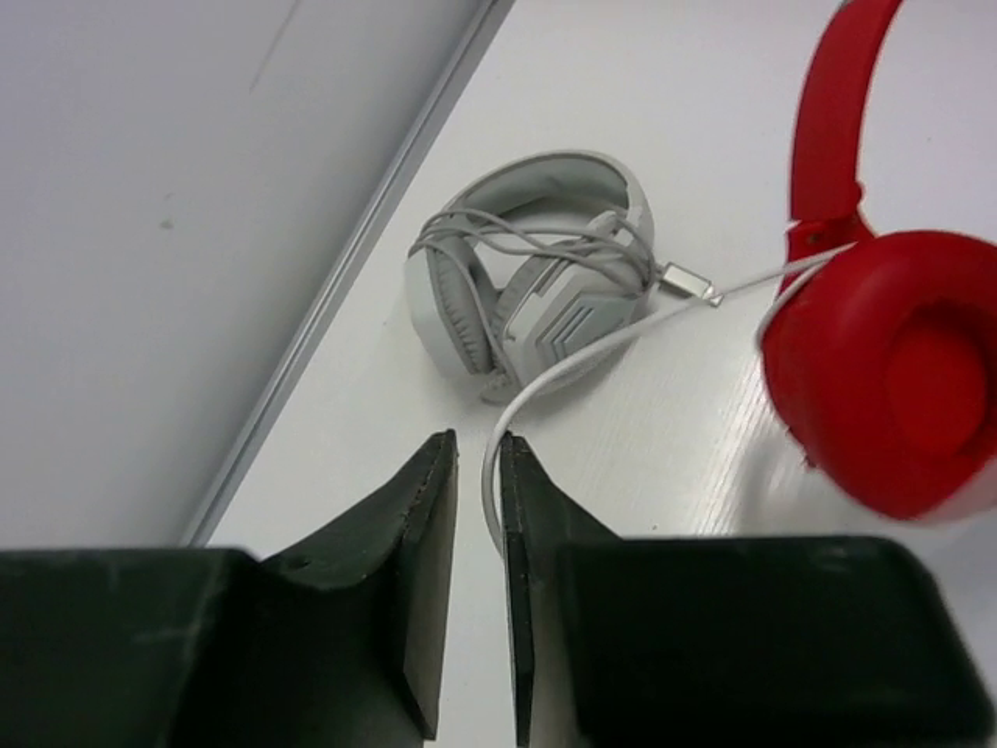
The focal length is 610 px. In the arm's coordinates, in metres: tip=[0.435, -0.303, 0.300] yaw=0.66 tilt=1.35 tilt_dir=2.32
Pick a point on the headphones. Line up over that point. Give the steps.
Headphones: pixel (583, 287)
Going straight down, the gripper lands at: (651, 589)
Offset right in the picture ~ -0.011 m
Offset up in the picture ~ 0.174 m
Picture right, in the arm's axes = (cos(yaw), sin(yaw)) = (cos(0.66), sin(0.66)) = (0.790, 0.613)
Picture up, in the arm's axes = (-sin(yaw), cos(yaw)) = (-0.613, 0.790)
Move = offset right * picture right + offset up * picture up = -0.011 * (0.790, 0.613) + 0.174 * (-0.613, 0.790) = (-0.115, 0.131) m
New position = tip + move = (0.435, -0.303) + (-0.115, 0.131) = (0.320, -0.172) m
Length of the move = sqrt((-0.115)**2 + 0.131**2) = 0.174 m
Lined up before the move (within 0.02 m)? 0.174 >= 0.02, so no
